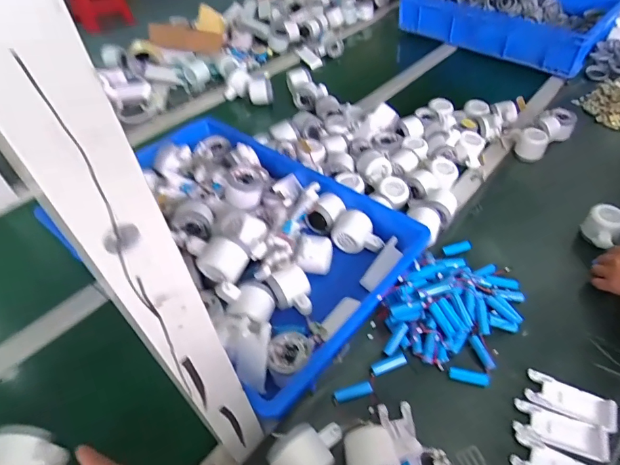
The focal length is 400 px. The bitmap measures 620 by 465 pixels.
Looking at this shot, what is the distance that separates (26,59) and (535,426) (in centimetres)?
58.6

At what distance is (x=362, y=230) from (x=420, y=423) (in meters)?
0.303

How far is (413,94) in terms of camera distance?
1.228 metres

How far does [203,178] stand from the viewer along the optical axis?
29.83 inches

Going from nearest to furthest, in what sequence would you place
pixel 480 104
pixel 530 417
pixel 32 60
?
pixel 32 60 < pixel 530 417 < pixel 480 104

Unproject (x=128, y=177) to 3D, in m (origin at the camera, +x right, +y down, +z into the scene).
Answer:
(-0.084, -0.026, 0.198)

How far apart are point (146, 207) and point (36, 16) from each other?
0.091m

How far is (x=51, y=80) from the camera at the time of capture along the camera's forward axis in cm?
15.7

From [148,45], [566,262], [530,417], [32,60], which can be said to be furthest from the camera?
[148,45]

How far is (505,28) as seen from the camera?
119.5cm

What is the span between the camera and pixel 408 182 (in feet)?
2.466

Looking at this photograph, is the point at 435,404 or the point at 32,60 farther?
the point at 435,404

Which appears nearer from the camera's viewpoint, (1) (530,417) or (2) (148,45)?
(1) (530,417)

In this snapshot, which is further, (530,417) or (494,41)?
(494,41)

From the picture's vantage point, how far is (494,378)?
20.61 inches

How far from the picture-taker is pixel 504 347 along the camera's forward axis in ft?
1.844

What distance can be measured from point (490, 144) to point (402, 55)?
2.482 feet

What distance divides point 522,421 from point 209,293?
45.3cm

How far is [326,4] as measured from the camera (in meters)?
1.579

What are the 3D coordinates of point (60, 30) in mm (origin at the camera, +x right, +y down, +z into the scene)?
(-87, -71, 152)

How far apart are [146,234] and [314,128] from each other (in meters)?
0.735

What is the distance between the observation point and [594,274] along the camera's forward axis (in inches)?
23.59

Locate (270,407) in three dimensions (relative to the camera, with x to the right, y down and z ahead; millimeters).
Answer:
(-44, 197, 462)
